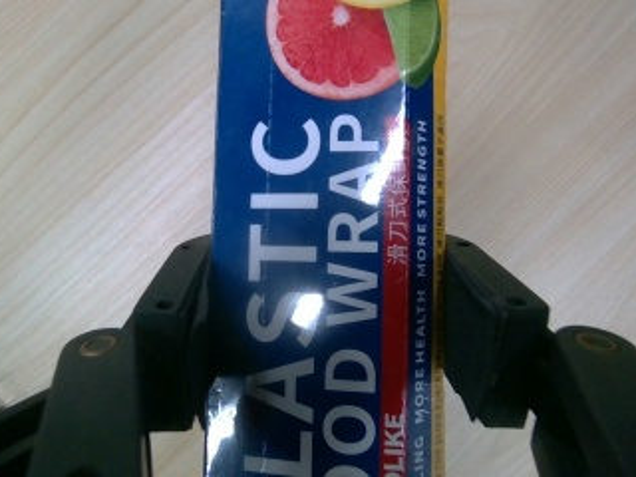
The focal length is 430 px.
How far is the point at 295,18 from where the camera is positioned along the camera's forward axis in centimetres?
8.6

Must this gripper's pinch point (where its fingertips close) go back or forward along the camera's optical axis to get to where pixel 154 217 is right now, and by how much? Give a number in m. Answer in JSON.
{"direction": "forward", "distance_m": 0.096}

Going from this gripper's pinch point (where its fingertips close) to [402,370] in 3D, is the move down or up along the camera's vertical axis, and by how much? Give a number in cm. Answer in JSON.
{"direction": "down", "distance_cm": 1.8}

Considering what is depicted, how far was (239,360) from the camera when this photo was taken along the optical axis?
0.272 feet

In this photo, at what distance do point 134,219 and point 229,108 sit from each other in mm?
143

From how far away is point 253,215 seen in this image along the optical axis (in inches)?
3.28

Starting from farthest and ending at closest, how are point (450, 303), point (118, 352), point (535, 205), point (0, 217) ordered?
point (535, 205) → point (0, 217) → point (450, 303) → point (118, 352)

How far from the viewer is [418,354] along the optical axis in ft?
0.270

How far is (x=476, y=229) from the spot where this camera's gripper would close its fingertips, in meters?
0.145

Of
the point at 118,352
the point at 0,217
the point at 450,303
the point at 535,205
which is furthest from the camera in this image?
the point at 535,205

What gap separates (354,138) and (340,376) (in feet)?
0.148

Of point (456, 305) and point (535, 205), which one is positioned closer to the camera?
point (456, 305)

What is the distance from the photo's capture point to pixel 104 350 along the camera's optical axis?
0.064m

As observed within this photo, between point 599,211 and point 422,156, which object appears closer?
point 422,156

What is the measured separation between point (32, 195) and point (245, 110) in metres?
0.170

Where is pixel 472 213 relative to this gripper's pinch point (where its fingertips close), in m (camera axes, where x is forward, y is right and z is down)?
(0.119, 0.079, -0.019)

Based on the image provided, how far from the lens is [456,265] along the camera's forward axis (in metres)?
0.083

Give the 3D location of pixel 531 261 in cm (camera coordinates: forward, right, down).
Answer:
(23.8, 11.2, 1.2)

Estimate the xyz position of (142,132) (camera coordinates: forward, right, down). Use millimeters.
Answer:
(207, -88, -53)

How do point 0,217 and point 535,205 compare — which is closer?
point 0,217

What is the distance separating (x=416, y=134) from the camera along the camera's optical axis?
0.276 ft

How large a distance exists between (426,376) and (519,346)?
1.9 cm

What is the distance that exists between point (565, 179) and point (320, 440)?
0.709ft

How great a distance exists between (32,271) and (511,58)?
10.55 inches

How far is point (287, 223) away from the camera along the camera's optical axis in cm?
8.3

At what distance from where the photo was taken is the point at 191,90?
209mm

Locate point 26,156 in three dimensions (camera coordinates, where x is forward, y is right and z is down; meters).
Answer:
(0.199, -0.144, -0.041)
